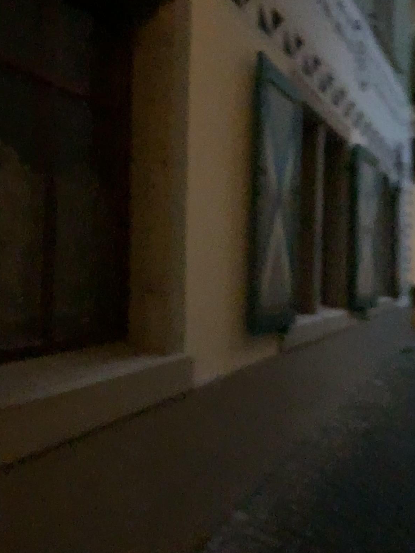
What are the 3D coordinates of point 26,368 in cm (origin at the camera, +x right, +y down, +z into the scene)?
(-60, 30, 191)

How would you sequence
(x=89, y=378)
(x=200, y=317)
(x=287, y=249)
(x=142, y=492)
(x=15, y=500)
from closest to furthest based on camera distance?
1. (x=15, y=500)
2. (x=89, y=378)
3. (x=142, y=492)
4. (x=200, y=317)
5. (x=287, y=249)

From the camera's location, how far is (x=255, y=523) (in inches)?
110

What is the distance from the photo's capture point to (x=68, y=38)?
2.69 m

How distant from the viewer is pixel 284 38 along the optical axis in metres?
3.52

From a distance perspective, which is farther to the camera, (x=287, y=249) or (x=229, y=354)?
(x=287, y=249)

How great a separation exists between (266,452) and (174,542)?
1066mm

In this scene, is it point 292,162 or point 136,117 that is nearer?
point 136,117

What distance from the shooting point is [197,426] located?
262 centimetres

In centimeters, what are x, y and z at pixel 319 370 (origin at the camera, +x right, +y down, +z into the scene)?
(85, 72, 434)

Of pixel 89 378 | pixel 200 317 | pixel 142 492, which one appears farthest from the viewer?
pixel 200 317

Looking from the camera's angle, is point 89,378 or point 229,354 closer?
point 89,378

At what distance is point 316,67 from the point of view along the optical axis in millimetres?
4164

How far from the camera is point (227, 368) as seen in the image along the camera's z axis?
293 centimetres

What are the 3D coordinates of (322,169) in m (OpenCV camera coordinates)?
(0.91, -0.85, 4.50)

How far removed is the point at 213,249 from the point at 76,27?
4.07 feet

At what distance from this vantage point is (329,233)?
4.76 m

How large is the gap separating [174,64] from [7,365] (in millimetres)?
1405

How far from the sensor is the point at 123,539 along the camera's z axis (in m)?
2.10

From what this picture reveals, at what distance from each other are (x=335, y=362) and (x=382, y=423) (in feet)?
1.99

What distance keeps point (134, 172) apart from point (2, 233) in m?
0.76

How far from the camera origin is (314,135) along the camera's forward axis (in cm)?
431

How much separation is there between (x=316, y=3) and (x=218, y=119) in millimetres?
2131
